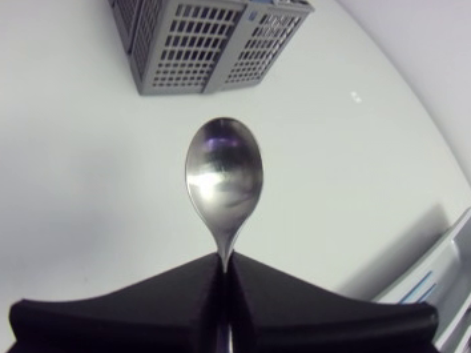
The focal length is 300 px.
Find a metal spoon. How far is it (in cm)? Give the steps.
Location: (224, 172)
Edges: (189, 195), (260, 195)
Apparent size = 260 - 189 = 71 px
Actual size: about 2.5 cm
Depth = focal length * actual size / apparent size = 300 * 2.5 / 71 = 10.6 cm
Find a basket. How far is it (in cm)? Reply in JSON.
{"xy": [206, 36], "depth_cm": 22.9}
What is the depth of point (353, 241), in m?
0.29
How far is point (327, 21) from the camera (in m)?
0.54
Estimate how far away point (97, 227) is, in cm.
20.3
